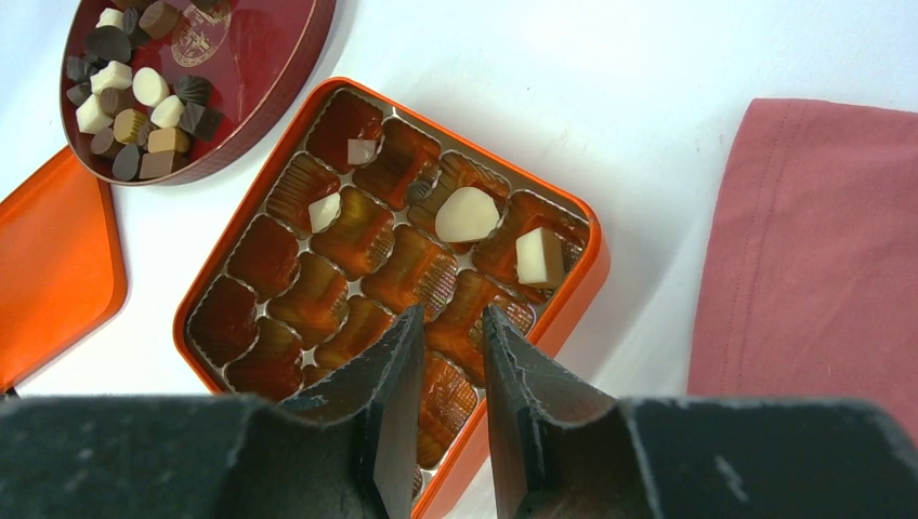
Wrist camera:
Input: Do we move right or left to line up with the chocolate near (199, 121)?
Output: Left
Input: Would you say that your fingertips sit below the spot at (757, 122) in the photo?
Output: Yes
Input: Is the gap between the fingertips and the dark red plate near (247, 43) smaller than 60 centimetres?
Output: Yes
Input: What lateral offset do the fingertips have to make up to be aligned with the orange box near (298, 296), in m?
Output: Left 0.090 metres
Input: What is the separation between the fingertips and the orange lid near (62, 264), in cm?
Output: 43.3 centimetres
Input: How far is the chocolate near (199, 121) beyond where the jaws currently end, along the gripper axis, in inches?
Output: 9.0 inches
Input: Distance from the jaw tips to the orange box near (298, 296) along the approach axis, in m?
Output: 0.073 metres
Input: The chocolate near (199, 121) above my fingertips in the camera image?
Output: Yes
